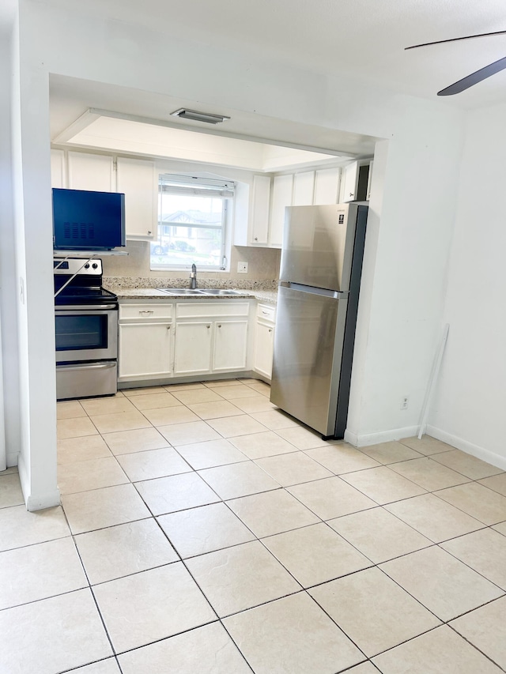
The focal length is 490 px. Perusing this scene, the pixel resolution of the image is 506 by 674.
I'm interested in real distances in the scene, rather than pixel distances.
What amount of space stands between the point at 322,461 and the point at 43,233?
2148mm

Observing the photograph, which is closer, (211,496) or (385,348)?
(211,496)

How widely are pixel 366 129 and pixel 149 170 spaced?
7.18 feet

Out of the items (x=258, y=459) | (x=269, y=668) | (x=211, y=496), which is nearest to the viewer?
(x=269, y=668)

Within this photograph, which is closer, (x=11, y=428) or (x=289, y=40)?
(x=289, y=40)

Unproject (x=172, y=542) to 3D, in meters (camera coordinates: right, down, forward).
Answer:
(-0.37, 0.96, 2.28)

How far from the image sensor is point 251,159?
4785 mm

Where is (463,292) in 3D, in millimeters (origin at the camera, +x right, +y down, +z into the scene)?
(1501, -315, 3496)

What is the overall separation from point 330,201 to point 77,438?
8.86 ft

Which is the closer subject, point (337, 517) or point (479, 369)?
point (337, 517)

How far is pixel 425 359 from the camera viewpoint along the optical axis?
370 cm

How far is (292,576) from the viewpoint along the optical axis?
211 centimetres

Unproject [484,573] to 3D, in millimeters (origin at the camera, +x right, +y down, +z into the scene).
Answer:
(1044, 1067, 2215)

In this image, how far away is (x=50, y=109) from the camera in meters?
2.92

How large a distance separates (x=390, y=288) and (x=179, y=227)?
2549mm

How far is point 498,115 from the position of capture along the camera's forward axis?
125 inches

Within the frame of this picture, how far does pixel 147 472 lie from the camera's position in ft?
9.58

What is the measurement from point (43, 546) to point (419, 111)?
330cm

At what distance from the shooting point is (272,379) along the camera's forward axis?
4.07m

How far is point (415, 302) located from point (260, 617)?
241cm

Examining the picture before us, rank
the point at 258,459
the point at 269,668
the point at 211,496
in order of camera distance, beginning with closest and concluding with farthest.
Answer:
the point at 269,668 → the point at 211,496 → the point at 258,459

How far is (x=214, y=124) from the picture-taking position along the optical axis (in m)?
2.94

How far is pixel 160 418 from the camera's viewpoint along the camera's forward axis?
149 inches
